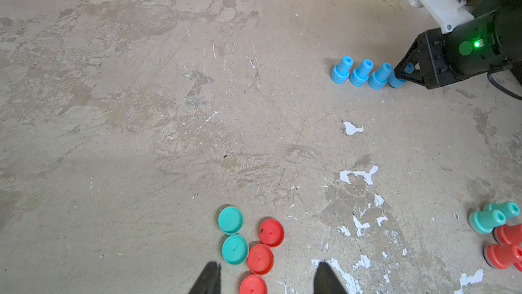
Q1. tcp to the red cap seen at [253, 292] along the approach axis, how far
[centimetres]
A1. 9.8 cm.

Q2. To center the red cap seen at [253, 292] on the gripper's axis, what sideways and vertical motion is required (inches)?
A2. Left 0.6 in, down 6.2 in.

